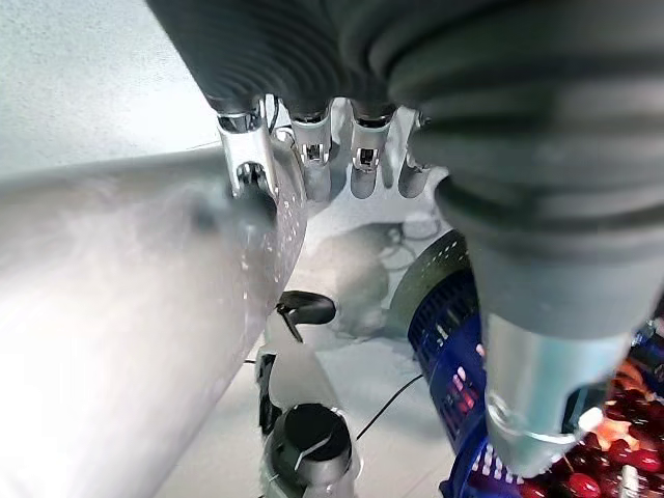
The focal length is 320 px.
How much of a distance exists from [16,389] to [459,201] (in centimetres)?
9.5

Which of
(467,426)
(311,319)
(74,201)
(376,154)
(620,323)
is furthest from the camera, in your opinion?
(311,319)

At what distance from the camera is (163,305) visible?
0.293 feet

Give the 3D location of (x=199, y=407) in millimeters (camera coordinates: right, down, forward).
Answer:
(-43, 42, 101)

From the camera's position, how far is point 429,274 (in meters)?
0.697

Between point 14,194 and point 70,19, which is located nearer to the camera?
point 14,194

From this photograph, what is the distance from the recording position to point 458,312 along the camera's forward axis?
23.55 inches

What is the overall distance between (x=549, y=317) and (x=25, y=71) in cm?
74.5

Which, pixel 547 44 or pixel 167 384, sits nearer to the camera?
pixel 547 44

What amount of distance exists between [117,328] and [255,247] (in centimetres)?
5.8

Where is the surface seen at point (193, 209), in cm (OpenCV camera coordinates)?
(-4.8, -2.0, 10.6)

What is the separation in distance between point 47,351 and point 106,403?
1.7 cm

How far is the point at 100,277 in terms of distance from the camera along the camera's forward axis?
79mm

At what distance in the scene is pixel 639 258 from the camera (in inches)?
2.08

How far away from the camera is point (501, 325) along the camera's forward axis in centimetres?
7.5

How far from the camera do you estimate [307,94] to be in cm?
8.4

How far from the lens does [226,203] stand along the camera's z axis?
0.120m

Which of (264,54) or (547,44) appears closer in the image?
(547,44)

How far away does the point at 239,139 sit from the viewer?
0.380 ft

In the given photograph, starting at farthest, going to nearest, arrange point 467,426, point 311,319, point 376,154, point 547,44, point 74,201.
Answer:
1. point 311,319
2. point 467,426
3. point 376,154
4. point 74,201
5. point 547,44

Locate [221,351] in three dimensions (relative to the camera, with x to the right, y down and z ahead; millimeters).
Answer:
(-39, 27, 107)

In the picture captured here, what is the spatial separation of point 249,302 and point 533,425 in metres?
0.096

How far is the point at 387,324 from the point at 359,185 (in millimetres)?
581
